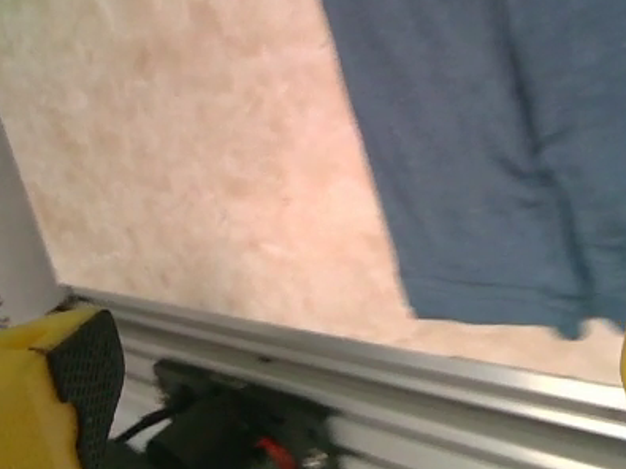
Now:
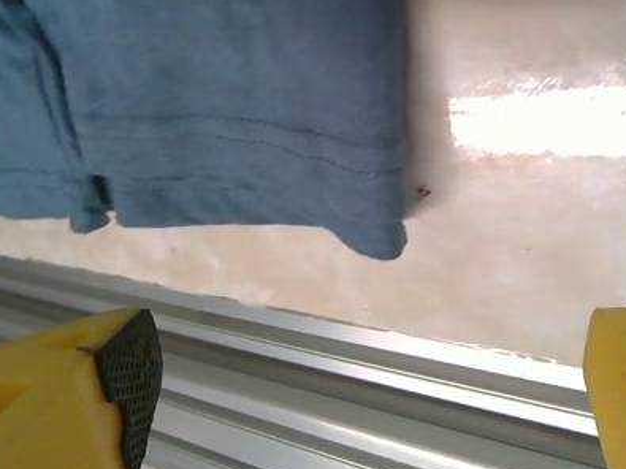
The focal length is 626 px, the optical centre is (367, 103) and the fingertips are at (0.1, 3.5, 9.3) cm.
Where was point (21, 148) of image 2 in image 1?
[501, 267]
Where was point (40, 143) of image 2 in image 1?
[526, 265]
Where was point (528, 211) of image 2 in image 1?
out of view
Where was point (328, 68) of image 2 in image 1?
out of view
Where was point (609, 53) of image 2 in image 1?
out of view
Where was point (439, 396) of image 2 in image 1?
out of view
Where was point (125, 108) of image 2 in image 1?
out of view
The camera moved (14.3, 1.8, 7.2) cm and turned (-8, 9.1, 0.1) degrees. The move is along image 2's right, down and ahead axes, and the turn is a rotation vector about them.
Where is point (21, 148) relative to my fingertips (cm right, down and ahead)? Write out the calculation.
In image 1: (501, 267)
Lens distortion: small
Without the rotation = (501, 267) rotated by (8, -9.1, -0.1) degrees = (398, 174)
Shift in x = 398 - 21 = 377 px
Pixels from centre = 398 - 367 = 31 px
Depth = (focal length * move right - pixels from centre * move ahead) / shift = (626 * 14.3 - 31 * 7.2) / 377 = (8951.8 - 223.2) / 377 = 8728.6 / 377 = 23.2 cm
Right of the camera ≈ -13.0 cm
Down from the camera ≈ 1.7 cm
From the fingertips = (right, down, depth) - fingertips = (-13.0, 1.7, 23.2) - (0.1, 3.5, 9.3) = (-13.1, -1.8, 13.9) cm
Would closing now pinch that exact spot? no
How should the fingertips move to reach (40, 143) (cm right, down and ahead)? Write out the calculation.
In image 1: (526, 265)
Lens distortion: small
Without the rotation = (526, 265) rotated by (8, -9.1, -0.1) degrees = (421, 171)
Shift in x = 421 - 40 = 381 px
Pixels from centre = 421 - 367 = 54 px
Depth = (focal length * move right - pixels from centre * move ahead) / shift = (626 * 14.3 - 54 * 7.2) / 381 = (8951.8 - 388.8) / 381 = 8563 / 381 = 22.5 cm
Right of the camera ≈ -11.9 cm
Down from the camera ≈ 1.4 cm
From the fingertips = (right, down, depth) - fingertips = (-11.9, 1.4, 22.5) - (0.1, 3.5, 9.3) = (-12.0, -2.1, 13.2) cm
Would closing now pinch that exact spot? no
